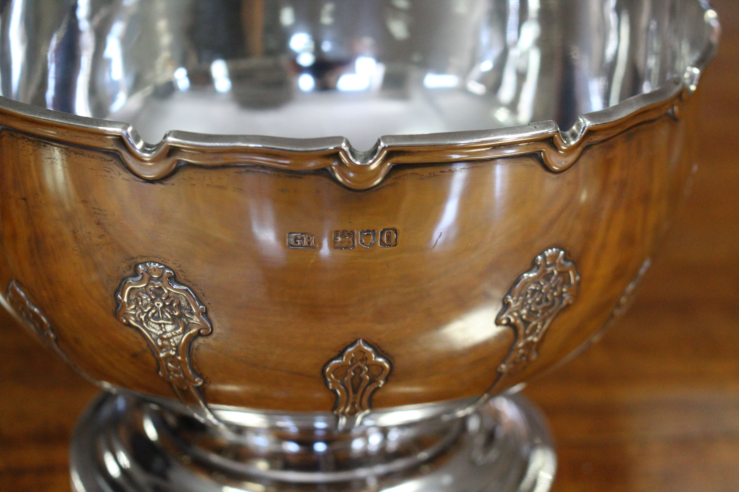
The distance from the camera to the spot at pixel <190, 264> comes out to 31 centimetres.
The distance from the camera to the hallmark stamp near <347, 239> comes out to 31 centimetres.
The spot at pixel <609, 146> appears at a camera distance of 32 centimetres.
From where the picture was taken, the embossed cartouche ornament near <165, 324> is about 33 centimetres away.
Measured from the camera, the spot at pixel <58, 331> is 35 centimetres away.
The spot at pixel <252, 386> lies at roughly 34 centimetres from the camera.
